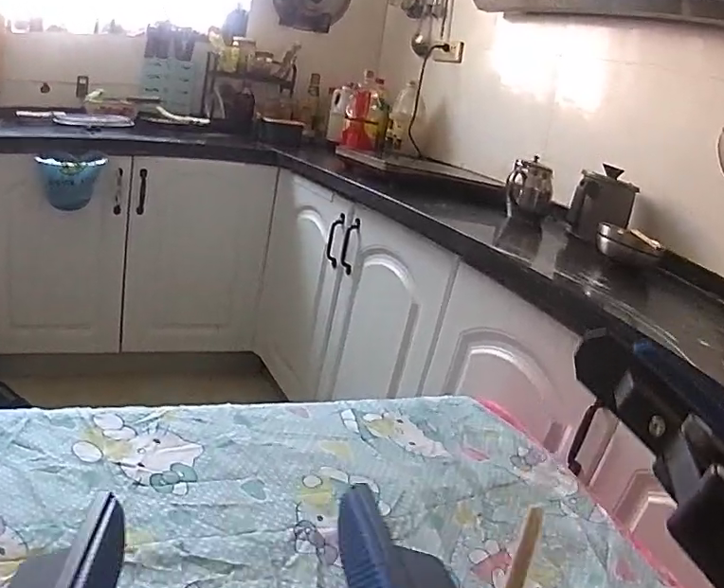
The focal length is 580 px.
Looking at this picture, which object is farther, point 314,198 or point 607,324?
point 314,198

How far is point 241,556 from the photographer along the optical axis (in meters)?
0.395

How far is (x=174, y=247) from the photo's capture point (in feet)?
5.115

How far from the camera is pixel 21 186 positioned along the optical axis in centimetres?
129.4

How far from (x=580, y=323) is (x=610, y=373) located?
57.7 centimetres

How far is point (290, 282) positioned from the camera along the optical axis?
1.561 m

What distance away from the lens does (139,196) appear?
1.458m

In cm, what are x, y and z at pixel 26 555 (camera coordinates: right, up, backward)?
(-23.1, -18.3, -33.1)

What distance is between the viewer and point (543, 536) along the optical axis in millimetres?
504

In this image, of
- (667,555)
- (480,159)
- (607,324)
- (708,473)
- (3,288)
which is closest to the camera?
(708,473)

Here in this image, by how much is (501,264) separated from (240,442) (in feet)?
1.577

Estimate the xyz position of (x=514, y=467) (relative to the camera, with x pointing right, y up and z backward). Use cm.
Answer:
(17.5, -18.4, -61.5)

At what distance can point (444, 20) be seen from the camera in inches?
72.81

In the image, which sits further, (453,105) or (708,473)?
(453,105)

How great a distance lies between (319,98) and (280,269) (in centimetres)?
78.1

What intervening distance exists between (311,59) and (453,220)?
131.8cm

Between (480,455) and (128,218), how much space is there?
1.193m

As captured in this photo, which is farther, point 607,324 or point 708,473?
point 607,324

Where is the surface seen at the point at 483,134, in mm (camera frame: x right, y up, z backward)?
(382, 481, -1710)

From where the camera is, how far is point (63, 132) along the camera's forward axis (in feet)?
4.467

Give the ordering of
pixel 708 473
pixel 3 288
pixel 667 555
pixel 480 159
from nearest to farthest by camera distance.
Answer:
pixel 708 473 < pixel 667 555 < pixel 3 288 < pixel 480 159

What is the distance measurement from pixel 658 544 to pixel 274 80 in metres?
1.847

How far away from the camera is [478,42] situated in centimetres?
171.5
